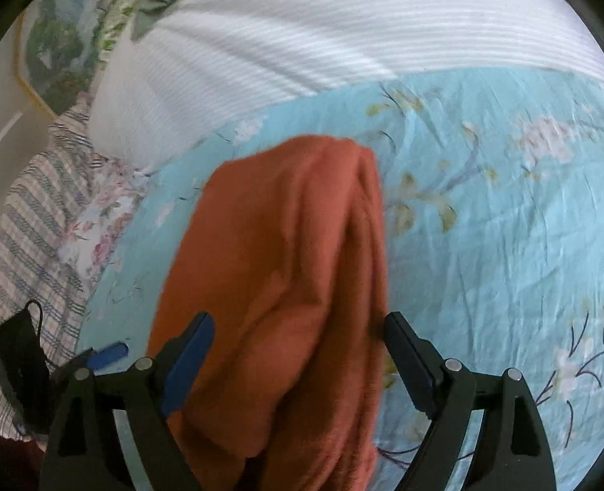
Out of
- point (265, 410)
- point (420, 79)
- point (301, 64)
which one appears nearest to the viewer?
point (265, 410)

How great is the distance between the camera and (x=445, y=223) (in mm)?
133

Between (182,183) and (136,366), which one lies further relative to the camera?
(182,183)

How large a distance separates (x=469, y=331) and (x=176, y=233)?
0.40 metres

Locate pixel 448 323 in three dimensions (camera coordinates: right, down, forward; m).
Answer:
(0.081, 0.043, 0.110)

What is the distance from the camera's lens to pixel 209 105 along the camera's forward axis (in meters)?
0.37

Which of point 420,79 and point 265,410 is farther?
point 420,79

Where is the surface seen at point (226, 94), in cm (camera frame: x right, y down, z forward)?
(-12.9, -26.3, 34.5)

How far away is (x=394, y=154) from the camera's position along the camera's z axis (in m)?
0.18

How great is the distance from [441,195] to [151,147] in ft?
2.14

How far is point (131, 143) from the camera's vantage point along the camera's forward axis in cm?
51.1

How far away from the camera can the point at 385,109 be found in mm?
220

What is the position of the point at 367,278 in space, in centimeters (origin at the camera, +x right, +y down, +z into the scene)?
(3.5, 1.7, 12.5)

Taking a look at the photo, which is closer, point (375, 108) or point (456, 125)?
point (456, 125)

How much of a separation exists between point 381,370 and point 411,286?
0.173 ft

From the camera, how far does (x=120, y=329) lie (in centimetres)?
33.0

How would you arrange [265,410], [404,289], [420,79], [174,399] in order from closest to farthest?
[174,399]
[265,410]
[404,289]
[420,79]

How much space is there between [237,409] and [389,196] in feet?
0.55

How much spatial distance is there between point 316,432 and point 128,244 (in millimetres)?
614

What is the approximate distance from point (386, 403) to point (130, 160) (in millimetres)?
842

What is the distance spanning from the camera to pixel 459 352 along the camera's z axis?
0.10 m

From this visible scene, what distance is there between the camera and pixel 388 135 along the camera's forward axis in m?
0.19

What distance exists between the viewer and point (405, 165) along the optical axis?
0.549ft
